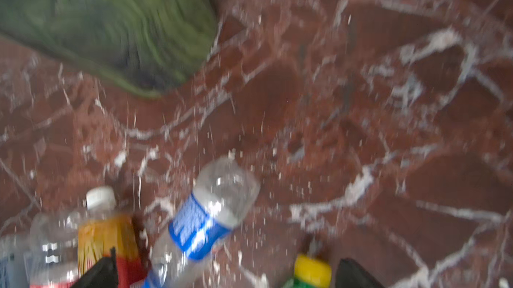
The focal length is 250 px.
If you stood facing the lens, would the yellow cap at pixel (312, 271) be on your right compared to the blue-labelled bottle at pixel (214, 210)?
(A) yes
(B) no
Answer: B
Which way, rightward or leftward in the camera's view, must the blue-labelled bottle at pixel (214, 210) be slid to knock into the yellow cap at pixel (312, 271)?
(A) rightward
(B) leftward
Answer: A
